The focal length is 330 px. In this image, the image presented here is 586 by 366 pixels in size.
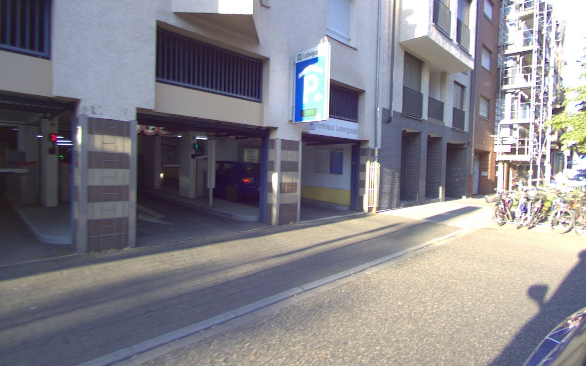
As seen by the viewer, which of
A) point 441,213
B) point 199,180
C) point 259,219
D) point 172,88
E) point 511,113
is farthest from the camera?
point 511,113

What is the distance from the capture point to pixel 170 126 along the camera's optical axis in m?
7.86

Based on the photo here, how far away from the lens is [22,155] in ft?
36.7

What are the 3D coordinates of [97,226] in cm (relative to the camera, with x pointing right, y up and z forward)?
(-303, -64, 512)

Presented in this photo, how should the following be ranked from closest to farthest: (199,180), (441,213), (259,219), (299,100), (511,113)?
(299,100) → (259,219) → (441,213) → (199,180) → (511,113)

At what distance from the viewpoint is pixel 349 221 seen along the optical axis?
28.7ft

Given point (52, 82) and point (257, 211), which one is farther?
point (257, 211)

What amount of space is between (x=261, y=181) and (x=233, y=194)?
357 centimetres

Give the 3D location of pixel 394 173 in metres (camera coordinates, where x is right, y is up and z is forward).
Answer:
(3.63, 0.34, 11.80)

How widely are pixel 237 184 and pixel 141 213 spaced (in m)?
3.49

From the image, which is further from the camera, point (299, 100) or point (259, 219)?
point (259, 219)

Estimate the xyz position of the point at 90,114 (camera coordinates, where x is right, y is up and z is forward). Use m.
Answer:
(-3.08, 1.00, 4.97)

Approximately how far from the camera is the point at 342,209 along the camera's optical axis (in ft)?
35.5

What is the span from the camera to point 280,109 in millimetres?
7699

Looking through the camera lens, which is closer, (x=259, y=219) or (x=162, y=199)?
(x=259, y=219)

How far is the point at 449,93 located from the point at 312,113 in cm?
1040

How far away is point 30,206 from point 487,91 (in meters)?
21.7

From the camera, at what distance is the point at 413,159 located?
13.6 m

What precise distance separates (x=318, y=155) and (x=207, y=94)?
21.4 feet

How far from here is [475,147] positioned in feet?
57.6

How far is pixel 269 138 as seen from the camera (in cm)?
792

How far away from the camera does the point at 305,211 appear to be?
10.2 meters

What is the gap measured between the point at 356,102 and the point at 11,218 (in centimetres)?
940
